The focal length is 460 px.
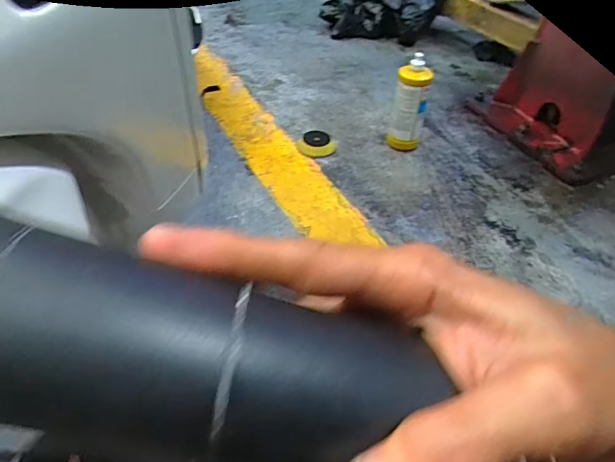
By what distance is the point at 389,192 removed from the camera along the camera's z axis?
43.89 inches

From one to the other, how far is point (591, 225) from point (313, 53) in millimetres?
1123

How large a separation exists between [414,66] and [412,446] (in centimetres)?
109.4

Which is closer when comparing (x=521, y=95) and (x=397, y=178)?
(x=397, y=178)

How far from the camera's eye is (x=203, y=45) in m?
1.71

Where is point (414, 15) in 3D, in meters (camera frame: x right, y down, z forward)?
(0.369, -0.747, 1.604)

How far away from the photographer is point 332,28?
1.79 meters

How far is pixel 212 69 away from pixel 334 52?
0.45 metres

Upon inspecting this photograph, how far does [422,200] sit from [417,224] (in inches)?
3.80

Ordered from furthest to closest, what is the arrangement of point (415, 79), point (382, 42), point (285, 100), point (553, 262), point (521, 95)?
point (382, 42) > point (285, 100) > point (521, 95) > point (415, 79) > point (553, 262)

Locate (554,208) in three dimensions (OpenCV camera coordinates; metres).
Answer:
(0.573, -0.052, 1.075)

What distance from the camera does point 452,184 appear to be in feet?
3.69

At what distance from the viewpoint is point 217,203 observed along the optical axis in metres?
1.07

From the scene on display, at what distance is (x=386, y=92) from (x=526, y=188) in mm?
542

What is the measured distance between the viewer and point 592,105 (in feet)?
3.35

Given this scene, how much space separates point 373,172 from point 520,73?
0.51m

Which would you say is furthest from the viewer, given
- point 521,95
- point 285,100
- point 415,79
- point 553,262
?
point 285,100

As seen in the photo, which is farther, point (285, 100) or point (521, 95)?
point (285, 100)

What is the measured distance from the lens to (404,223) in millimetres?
1031

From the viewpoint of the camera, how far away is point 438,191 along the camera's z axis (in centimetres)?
111.1

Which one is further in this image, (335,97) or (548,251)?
(335,97)

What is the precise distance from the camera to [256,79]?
1.51m

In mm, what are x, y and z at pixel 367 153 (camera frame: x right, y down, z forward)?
(157, -203, 1215)
